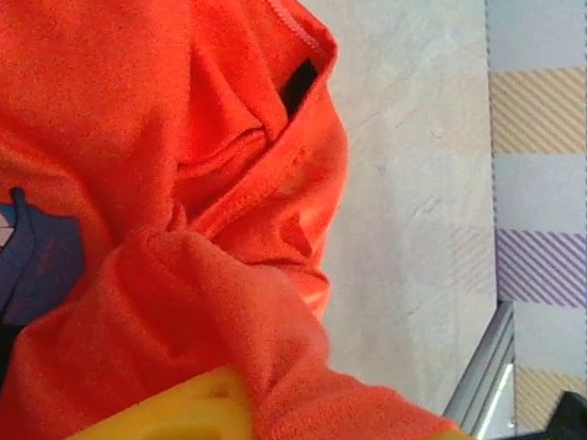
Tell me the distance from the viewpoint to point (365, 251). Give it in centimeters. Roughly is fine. 33 cm
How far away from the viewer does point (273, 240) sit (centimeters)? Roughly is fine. 20 cm
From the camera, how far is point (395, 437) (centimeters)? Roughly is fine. 7 cm
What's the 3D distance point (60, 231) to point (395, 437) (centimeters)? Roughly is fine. 10 cm
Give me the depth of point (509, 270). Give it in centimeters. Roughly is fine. 67 cm
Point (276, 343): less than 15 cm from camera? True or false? true
